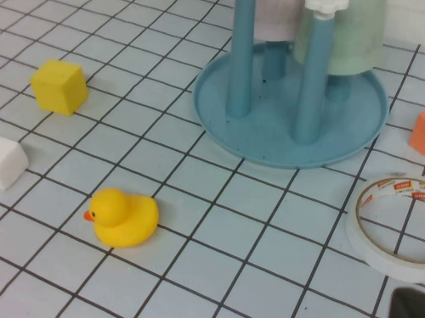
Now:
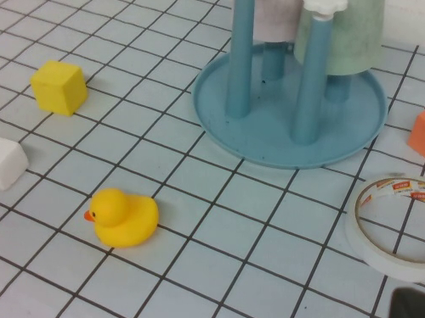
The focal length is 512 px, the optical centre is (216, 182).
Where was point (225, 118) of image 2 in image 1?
[226, 117]
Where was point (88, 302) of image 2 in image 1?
[88, 302]
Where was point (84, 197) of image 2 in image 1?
[84, 196]
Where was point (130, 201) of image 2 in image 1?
[130, 201]
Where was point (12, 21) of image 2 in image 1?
[12, 20]
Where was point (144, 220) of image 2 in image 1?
[144, 220]
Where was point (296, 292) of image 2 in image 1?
[296, 292]
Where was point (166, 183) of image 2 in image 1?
[166, 183]
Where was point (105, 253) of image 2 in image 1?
[105, 254]
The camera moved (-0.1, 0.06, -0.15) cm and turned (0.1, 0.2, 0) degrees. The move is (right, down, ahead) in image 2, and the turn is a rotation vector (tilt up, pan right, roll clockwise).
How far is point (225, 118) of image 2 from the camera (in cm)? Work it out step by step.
Match in image 1: (226, 117)
Lens distortion: small
Without the rotation = (226, 117) rotated by (-0.1, -0.2, 0) degrees = (224, 118)
Shift in x = 224 − 225 = -1 px, too small to triangulate
Depth by eye ≈ 42.8 cm
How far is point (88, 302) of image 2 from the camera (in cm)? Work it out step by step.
Match in image 1: (88, 302)
Lens distortion: small
Without the rotation = (88, 302) rotated by (-0.1, -0.2, 0) degrees = (86, 303)
Shift in x = 86 − 88 = -2 px, too small to triangulate
Depth by eye ≈ 32.3 cm
